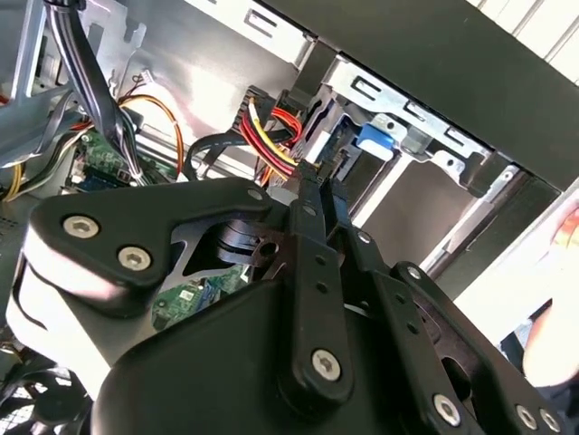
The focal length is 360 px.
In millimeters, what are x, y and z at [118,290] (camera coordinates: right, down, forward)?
(-31, 14, 67)

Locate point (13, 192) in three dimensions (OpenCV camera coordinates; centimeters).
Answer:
(-23.7, -2.0, 30.6)

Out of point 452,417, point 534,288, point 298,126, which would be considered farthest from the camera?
point 534,288

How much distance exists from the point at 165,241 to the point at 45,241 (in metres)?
0.02

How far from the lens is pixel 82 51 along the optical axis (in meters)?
0.17

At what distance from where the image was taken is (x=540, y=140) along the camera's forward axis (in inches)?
5.83

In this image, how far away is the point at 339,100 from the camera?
188 millimetres

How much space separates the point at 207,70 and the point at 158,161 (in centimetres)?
9.0

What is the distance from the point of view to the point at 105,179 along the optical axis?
0.32 metres

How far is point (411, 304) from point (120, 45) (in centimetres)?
23.5

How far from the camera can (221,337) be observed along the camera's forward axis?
0.07m

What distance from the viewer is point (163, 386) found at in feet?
0.18

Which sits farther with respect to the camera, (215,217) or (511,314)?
(511,314)

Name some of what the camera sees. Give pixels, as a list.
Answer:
- disk wire [263,135]

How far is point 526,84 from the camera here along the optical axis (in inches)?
5.39

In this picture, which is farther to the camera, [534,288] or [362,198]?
[534,288]

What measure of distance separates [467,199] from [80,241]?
193mm

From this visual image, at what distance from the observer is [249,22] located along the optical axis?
0.13m
